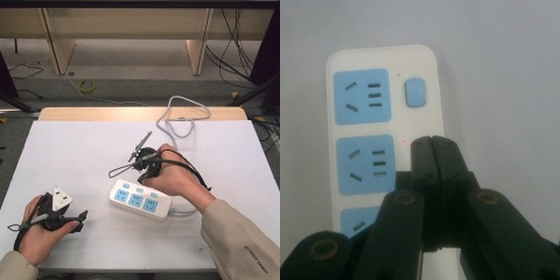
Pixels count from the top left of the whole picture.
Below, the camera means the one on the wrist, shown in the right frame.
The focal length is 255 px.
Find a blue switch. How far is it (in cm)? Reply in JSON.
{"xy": [414, 92], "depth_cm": 15.8}
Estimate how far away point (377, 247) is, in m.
0.054
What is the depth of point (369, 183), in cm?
15.1
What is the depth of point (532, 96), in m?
0.191
